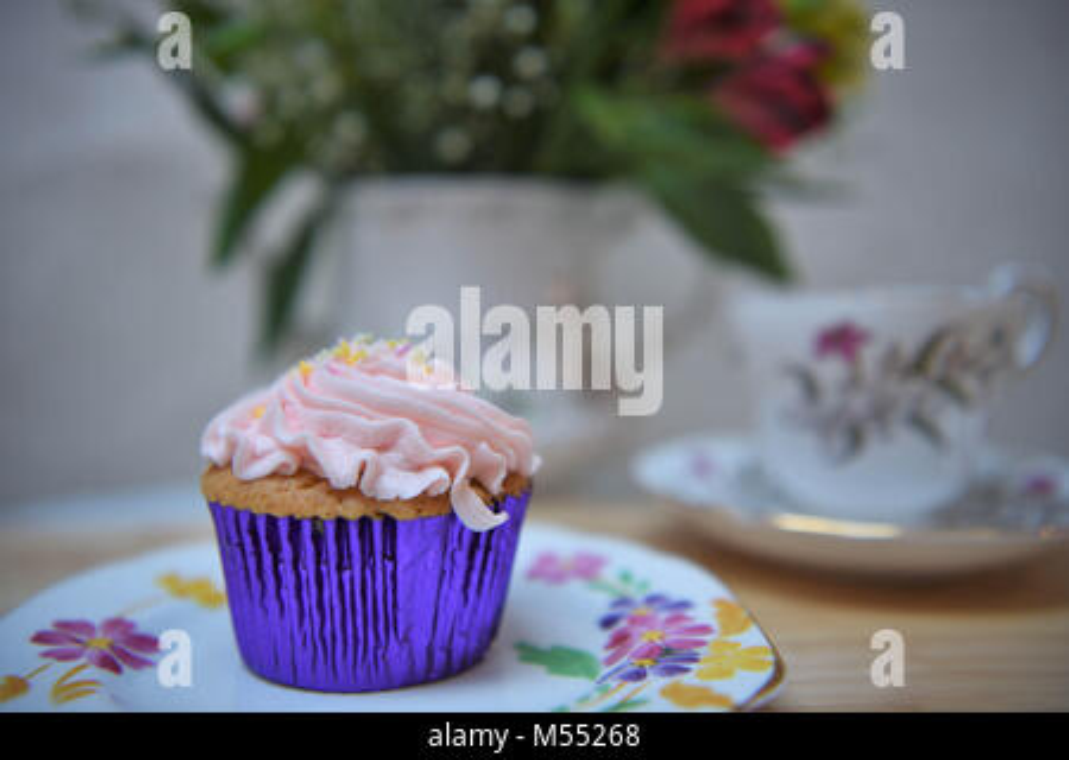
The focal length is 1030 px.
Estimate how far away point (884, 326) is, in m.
0.28
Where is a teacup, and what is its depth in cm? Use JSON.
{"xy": [887, 388], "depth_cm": 28.6}
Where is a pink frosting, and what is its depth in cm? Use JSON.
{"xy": [376, 431], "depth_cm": 21.9}
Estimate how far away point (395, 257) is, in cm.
35.0
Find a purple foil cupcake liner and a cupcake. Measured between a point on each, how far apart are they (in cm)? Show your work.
Purple foil cupcake liner: pixel (364, 594), depth ≈ 22.3 cm
Cupcake: pixel (367, 518), depth ≈ 21.7 cm
Difference across the image ≈ 1.7 cm
Depth difference = 22.3 − 21.7 = 0.6 cm
Total distance = √(difference across the image² + depth difference²) = √(1.7² + 0.6²) = 1.8 cm
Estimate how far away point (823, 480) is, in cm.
29.8
